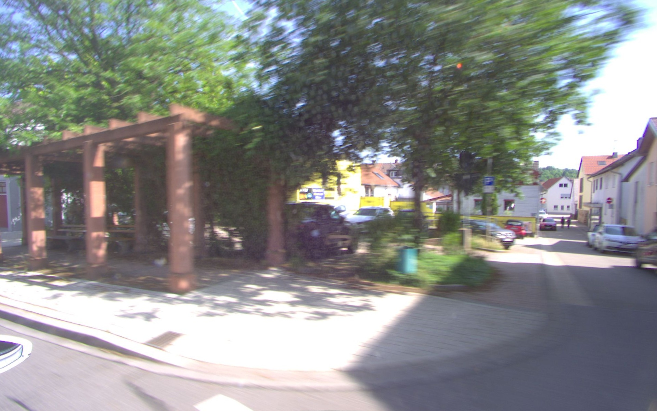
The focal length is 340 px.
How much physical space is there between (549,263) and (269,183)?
35.8 ft

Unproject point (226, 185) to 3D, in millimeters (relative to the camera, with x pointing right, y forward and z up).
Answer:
(-2529, 8298, 634)

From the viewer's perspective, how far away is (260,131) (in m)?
7.09

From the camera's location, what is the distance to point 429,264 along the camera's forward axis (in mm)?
7711

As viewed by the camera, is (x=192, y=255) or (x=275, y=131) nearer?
(x=275, y=131)

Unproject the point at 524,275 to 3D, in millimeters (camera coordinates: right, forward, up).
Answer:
(5262, 9023, -1658)

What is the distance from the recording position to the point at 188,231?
930 cm

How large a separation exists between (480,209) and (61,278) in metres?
33.4

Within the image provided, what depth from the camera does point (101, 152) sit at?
8.96 m

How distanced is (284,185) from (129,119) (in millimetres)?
3146

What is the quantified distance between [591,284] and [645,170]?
18.7m

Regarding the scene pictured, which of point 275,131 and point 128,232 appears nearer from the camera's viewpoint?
point 275,131

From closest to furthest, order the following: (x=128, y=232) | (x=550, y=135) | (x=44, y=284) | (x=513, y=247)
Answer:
(x=44, y=284), (x=550, y=135), (x=128, y=232), (x=513, y=247)

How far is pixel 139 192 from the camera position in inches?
398

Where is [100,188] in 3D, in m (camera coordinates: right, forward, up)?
(-7.96, 11.70, 0.78)

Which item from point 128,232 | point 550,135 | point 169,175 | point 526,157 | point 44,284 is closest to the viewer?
point 169,175

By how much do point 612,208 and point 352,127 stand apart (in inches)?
1442

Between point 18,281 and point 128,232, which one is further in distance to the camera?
point 128,232

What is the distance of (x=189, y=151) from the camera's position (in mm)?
8186

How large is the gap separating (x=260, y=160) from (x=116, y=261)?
5.12 m

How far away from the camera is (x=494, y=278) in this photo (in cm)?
841

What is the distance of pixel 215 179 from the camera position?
861 centimetres

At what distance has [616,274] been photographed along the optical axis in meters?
10.2
